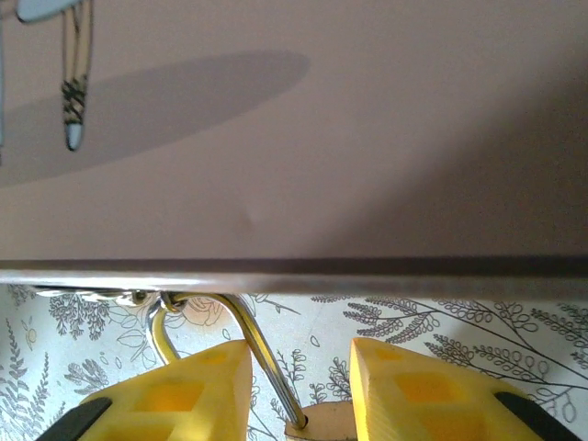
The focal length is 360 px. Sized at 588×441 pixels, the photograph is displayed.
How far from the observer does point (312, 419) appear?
12.3cm

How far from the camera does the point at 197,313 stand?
0.147 metres

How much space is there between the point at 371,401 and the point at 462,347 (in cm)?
4.8

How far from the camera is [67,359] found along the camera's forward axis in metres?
0.184

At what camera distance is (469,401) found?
0.201ft

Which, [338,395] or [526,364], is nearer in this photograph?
[526,364]

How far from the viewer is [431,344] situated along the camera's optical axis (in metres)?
0.107

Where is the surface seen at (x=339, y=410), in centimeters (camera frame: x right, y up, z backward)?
(1.4, -6.3, -11.9)

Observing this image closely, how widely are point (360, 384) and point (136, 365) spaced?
12.3 cm

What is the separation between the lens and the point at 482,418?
57 mm

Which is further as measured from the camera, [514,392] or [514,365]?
[514,365]

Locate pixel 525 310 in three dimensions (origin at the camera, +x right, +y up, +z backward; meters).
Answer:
(0.063, -0.025, -0.097)

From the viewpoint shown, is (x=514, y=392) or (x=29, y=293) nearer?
(x=514, y=392)

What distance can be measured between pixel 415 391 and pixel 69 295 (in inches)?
7.23

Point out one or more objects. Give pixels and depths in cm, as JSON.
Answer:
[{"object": "brass padlock", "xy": [322, 426], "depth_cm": 12.1}]

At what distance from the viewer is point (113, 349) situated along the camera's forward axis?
0.555 feet

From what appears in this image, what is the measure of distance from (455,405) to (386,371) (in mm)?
14

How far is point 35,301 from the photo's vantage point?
0.655 ft
